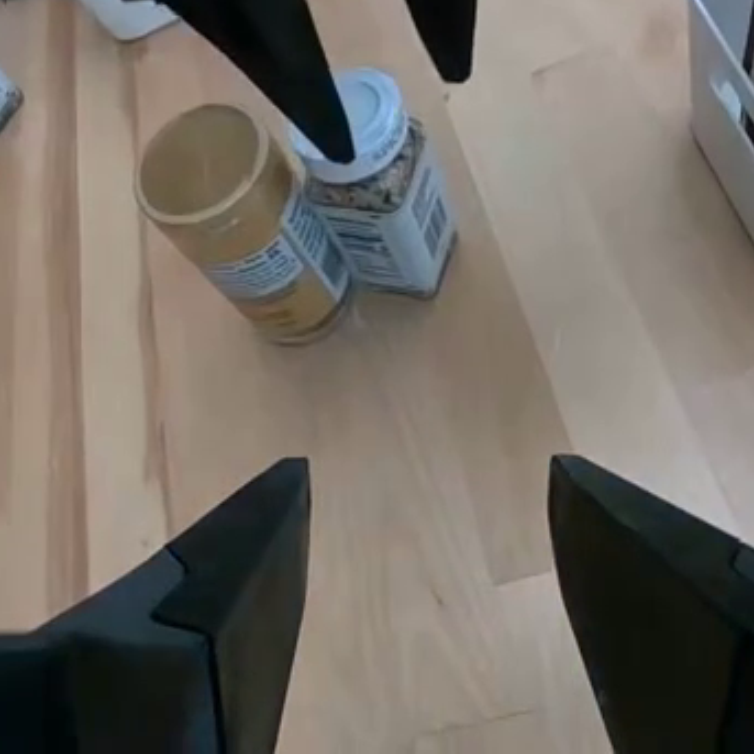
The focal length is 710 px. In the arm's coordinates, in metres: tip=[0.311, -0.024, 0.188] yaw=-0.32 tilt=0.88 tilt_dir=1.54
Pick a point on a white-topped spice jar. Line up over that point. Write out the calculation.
White-topped spice jar: at (374, 194)
Going straight down, the gripper lands at: (556, 626)
Offset right in the image ≈ -0.042 m
Offset up in the image ≈ 0.150 m
Image right, in the arm's axes = (cos(yaw), sin(yaw)) = (cos(-0.32), sin(-0.32)) = (0.949, -0.315)
Image up, in the arm's axes = (-sin(yaw), cos(yaw)) = (0.315, 0.949)
Move = offset right × image right + offset up × image up = -0.042 × (0.949, -0.315) + 0.150 × (0.315, 0.949) = (0.007, 0.156) m
New position = tip + move = (0.311, -0.024) + (0.007, 0.156) = (0.318, 0.132) m
Length of the move = √(0.007² + 0.156²) = 0.156 m
Lined up before the move (within 0.02 m)? 0.156 ≥ 0.02, so no
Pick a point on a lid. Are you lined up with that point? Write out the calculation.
Lid: at (370, 95)
Going straight down, the gripper lands at: (556, 626)
Offset right in the image ≈ -0.035 m
Offset up in the image ≈ 0.176 m
Image right, in the arm's axes = (cos(yaw), sin(yaw)) = (cos(-0.32), sin(-0.32)) = (0.949, -0.315)
Image up, in the arm's axes = (-sin(yaw), cos(yaw)) = (0.315, 0.949)
Move = offset right × image right + offset up × image up = -0.035 × (0.949, -0.315) + 0.176 × (0.315, 0.949) = (0.022, 0.178) m
New position = tip + move = (0.311, -0.024) + (0.022, 0.178) = (0.333, 0.154) m
Length of the move = √(0.022² + 0.178²) = 0.179 m
Lined up (within 0.02 m)? 0.179 ≥ 0.02, so no
